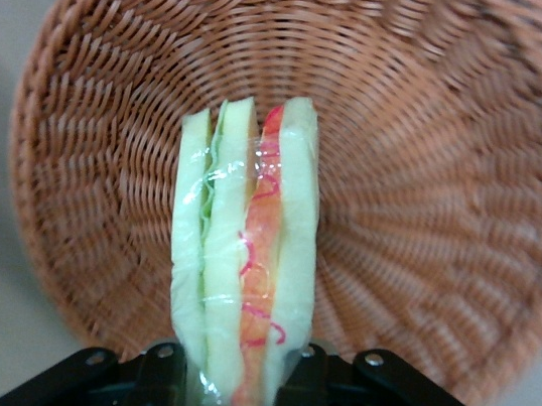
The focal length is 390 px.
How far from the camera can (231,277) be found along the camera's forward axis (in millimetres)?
115

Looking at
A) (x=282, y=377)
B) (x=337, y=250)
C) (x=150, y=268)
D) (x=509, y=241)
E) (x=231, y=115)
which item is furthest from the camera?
(x=150, y=268)

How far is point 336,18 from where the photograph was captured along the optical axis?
7.91 inches

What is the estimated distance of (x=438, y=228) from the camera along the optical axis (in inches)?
8.73

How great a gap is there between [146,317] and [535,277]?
227 millimetres

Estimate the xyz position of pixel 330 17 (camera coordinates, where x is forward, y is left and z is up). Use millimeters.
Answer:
(201, -31, 97)

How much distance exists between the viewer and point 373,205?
0.223 m

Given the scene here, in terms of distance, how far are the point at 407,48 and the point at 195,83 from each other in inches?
4.59

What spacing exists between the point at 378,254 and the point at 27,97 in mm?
209

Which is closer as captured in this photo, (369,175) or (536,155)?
(536,155)

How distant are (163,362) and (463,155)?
180 millimetres

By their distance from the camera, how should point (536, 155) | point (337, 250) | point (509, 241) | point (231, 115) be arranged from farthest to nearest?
1. point (337, 250)
2. point (509, 241)
3. point (536, 155)
4. point (231, 115)

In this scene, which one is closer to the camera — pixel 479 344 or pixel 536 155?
pixel 536 155

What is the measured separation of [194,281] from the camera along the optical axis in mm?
118

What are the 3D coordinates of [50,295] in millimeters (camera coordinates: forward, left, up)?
(232, 129, -54)

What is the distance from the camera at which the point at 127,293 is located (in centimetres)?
25.7

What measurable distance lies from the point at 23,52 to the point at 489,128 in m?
0.278

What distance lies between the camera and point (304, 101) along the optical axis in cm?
13.7

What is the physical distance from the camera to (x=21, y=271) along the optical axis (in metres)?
0.302

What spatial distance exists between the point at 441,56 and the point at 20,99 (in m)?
0.213

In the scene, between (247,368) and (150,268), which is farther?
(150,268)

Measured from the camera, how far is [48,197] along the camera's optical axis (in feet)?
0.738

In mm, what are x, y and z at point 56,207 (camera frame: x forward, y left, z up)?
(230, 125, -2)
